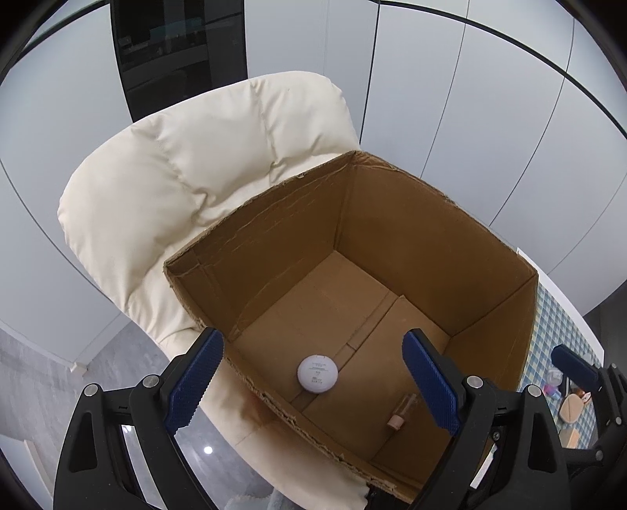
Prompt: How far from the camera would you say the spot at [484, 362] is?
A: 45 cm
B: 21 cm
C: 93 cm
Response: B

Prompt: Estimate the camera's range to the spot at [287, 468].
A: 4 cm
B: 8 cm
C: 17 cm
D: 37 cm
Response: C

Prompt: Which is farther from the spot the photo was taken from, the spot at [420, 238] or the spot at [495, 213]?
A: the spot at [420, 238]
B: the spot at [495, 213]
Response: B

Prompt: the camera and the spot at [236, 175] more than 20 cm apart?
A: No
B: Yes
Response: B

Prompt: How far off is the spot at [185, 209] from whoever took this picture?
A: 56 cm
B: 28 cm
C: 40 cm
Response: B

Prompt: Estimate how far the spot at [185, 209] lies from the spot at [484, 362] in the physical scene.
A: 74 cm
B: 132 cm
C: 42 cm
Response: C

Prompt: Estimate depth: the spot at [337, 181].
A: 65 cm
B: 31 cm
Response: B

